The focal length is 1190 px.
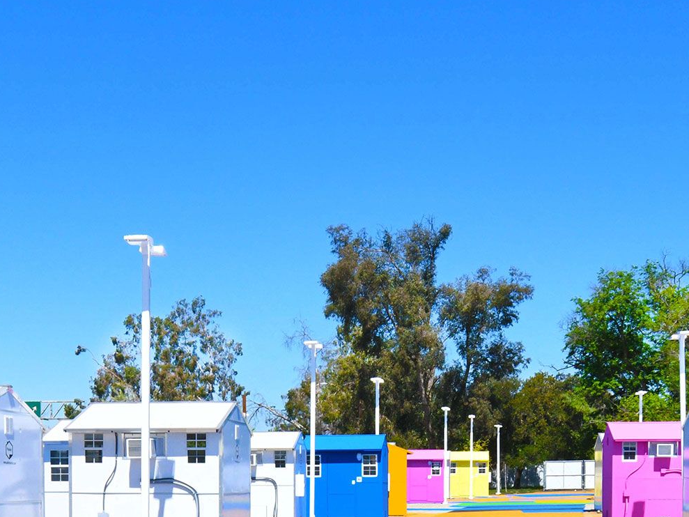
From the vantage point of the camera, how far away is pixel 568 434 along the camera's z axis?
78.0m

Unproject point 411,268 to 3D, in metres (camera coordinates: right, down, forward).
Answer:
(4.04, 0.69, 73.23)

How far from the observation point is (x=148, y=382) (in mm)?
18927

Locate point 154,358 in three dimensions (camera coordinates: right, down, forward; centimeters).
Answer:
(-1221, 645, 7547)

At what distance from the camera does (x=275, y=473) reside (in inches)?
1449

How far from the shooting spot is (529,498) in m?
59.4

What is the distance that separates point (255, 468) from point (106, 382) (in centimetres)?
3555

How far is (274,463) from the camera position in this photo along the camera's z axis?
3738 centimetres

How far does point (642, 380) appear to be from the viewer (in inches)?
3010

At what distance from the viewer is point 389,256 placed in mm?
73267

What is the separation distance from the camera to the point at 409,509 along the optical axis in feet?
165

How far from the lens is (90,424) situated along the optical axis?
22.5 meters

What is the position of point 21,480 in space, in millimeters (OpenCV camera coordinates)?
(-5130, 3527, 18546)
